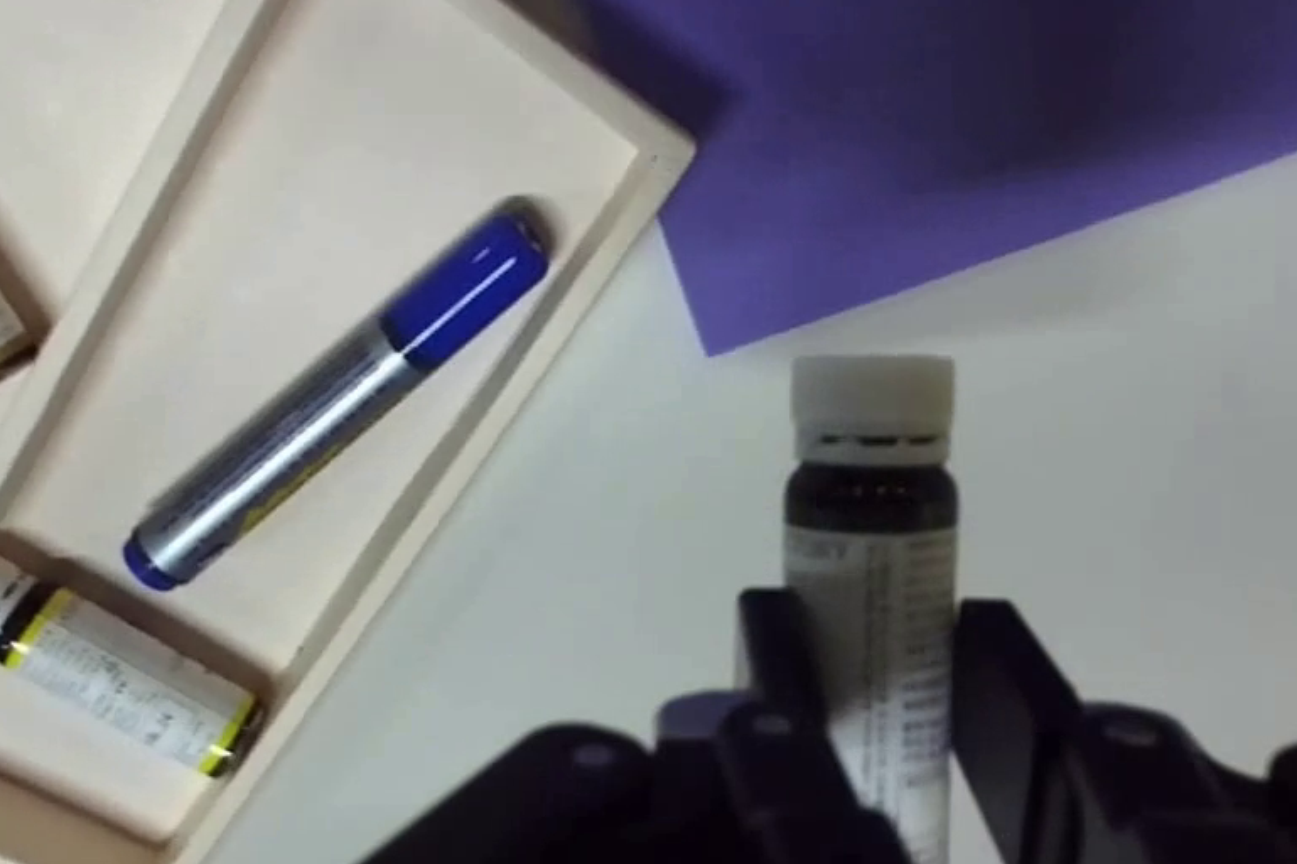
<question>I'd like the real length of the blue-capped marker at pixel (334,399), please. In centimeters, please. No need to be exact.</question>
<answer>13 cm</answer>
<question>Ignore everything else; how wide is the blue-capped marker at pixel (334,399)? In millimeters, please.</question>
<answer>19 mm</answer>
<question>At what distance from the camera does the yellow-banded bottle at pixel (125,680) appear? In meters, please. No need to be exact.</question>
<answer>0.31 m</answer>
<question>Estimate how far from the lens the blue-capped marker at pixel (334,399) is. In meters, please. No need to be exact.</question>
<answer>0.28 m</answer>
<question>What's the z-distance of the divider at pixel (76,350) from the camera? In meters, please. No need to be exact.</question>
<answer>0.28 m</answer>
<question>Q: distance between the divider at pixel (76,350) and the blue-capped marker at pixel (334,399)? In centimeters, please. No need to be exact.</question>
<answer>6 cm</answer>
